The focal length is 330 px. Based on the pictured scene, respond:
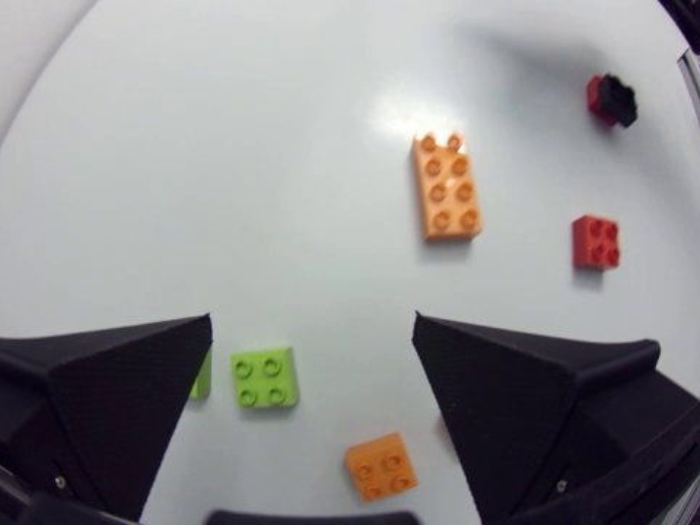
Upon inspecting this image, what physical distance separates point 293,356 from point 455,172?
0.459 feet

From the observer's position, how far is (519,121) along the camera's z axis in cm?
20.5

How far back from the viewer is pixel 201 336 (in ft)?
0.330

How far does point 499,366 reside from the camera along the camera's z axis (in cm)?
6.8

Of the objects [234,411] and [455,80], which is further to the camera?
[455,80]

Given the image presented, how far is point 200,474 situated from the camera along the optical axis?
17.1 centimetres

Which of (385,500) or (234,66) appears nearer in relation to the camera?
(385,500)

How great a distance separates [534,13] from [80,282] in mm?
487

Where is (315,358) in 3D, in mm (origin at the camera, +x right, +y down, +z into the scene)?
(-19, 55, 183)

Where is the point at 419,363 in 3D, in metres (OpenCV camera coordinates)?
(0.040, 0.058, 0.181)

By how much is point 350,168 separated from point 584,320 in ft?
0.615

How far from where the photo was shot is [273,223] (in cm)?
19.8

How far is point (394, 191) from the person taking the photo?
0.651 feet

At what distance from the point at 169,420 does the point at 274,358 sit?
9.0 centimetres

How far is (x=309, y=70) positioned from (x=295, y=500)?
29.9cm

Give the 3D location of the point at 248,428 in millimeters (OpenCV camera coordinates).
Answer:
(-58, 102, 177)

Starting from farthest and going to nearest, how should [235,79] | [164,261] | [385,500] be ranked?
[235,79] > [164,261] > [385,500]

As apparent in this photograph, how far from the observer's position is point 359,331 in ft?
0.607

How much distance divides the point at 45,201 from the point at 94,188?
7.5 centimetres

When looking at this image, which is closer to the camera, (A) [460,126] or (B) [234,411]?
(B) [234,411]

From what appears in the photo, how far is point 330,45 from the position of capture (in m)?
0.222

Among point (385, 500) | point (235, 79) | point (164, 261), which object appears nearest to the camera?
point (385, 500)

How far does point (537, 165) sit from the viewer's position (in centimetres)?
19.8
